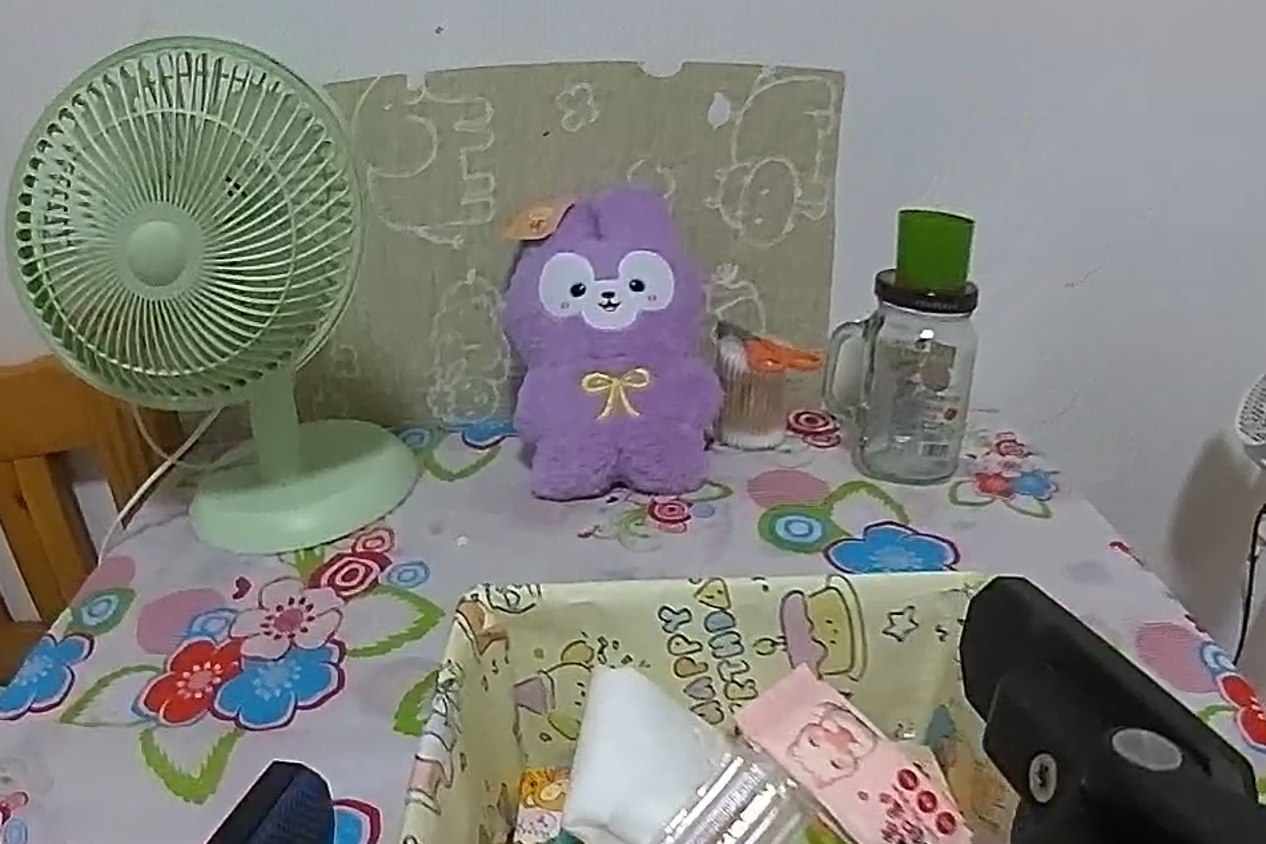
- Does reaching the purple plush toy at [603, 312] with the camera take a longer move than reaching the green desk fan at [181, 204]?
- yes
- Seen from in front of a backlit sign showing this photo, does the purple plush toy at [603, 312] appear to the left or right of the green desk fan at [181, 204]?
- right
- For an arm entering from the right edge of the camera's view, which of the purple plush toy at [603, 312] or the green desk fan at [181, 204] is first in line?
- the purple plush toy
